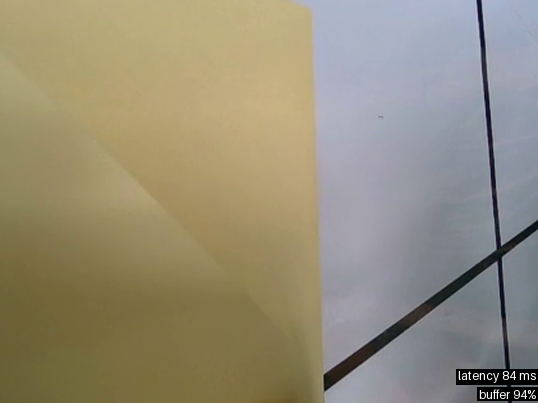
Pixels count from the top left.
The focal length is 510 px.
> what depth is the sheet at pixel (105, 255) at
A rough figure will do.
Approx. 0.07 m.
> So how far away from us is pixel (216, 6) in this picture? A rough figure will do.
Approx. 0.09 m.
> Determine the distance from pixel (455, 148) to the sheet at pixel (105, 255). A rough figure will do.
Approx. 0.11 m.
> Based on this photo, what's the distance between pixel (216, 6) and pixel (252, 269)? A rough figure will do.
Approx. 0.05 m.
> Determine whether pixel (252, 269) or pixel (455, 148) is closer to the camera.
Pixel (252, 269).
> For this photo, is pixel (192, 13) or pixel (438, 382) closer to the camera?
Pixel (192, 13).
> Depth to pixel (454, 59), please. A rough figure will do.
Approx. 0.15 m.
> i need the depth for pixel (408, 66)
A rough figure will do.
Approx. 0.13 m.
